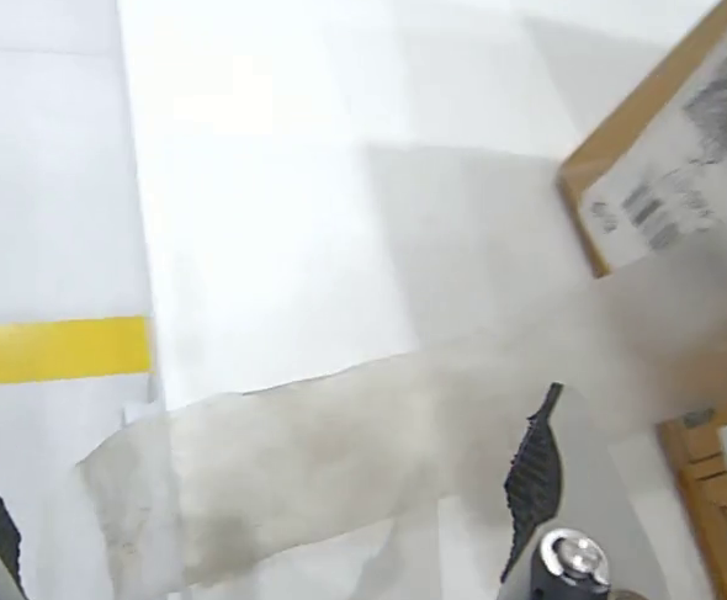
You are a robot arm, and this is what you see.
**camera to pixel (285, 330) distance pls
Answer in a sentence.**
Pixel (285, 330) sits 0.188 metres from the camera.

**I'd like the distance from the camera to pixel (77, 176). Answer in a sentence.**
Seen from the camera, pixel (77, 176) lies at a depth of 0.990 metres.

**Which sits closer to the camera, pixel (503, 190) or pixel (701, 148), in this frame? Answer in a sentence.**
When pixel (503, 190) and pixel (701, 148) are compared by distance to the camera, the closer is pixel (701, 148).

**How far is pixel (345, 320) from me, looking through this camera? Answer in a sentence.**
From the lens, pixel (345, 320) is about 0.201 metres away.

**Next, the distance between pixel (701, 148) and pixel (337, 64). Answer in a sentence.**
The estimated distance from pixel (337, 64) to pixel (701, 148) is 0.142 metres.

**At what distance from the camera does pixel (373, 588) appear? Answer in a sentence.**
From the lens, pixel (373, 588) is about 0.160 metres away.

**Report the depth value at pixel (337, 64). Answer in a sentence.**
The camera sees pixel (337, 64) at a depth of 0.269 metres.

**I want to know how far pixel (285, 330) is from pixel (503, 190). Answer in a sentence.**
A string stretched from pixel (285, 330) to pixel (503, 190) would measure 0.129 metres.

